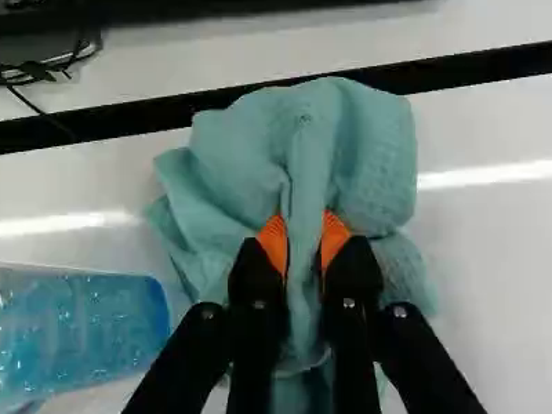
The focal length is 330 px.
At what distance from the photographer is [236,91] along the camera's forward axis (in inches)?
9.81

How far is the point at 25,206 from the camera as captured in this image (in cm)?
24.4

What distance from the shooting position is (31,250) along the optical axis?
9.19 inches

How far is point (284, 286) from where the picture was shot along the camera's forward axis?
12.5cm

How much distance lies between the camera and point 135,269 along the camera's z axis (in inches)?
8.74

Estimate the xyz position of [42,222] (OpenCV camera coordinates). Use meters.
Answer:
(-0.159, 0.010, 0.239)

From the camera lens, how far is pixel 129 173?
0.24 m

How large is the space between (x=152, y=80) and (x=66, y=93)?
2.71 inches

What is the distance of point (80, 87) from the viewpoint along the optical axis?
263 millimetres

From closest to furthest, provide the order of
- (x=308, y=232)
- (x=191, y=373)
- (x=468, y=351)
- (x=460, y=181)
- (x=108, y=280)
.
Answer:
(x=191, y=373) → (x=308, y=232) → (x=108, y=280) → (x=468, y=351) → (x=460, y=181)

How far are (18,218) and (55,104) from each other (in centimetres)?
9.0

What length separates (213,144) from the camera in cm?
16.5

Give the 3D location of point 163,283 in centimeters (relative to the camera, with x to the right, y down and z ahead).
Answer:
(-6.9, 4.7, 21.8)

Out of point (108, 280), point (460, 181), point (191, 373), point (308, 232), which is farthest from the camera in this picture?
point (460, 181)

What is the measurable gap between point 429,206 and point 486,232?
0.04m

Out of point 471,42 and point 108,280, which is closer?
point 108,280

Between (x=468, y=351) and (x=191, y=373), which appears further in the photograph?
(x=468, y=351)

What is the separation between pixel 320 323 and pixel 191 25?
256mm

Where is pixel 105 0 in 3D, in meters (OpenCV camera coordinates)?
(-0.130, -0.158, 0.246)

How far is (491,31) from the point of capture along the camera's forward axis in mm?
231

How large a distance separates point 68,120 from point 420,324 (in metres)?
0.28

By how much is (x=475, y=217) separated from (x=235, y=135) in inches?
6.21

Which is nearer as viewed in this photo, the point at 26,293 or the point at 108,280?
the point at 26,293
